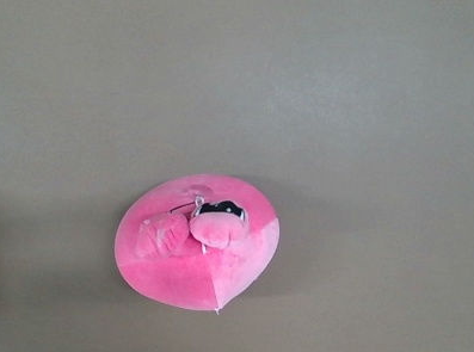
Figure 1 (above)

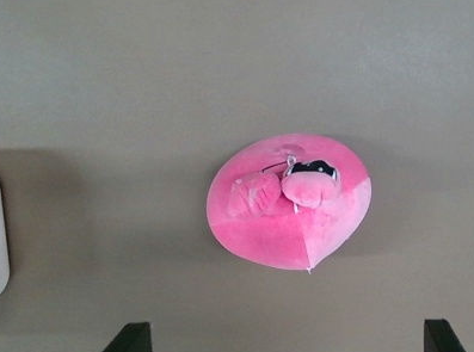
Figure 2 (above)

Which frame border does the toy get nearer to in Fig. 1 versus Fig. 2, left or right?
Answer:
left
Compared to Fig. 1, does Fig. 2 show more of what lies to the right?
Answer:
no
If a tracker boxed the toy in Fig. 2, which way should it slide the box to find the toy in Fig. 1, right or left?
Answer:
left
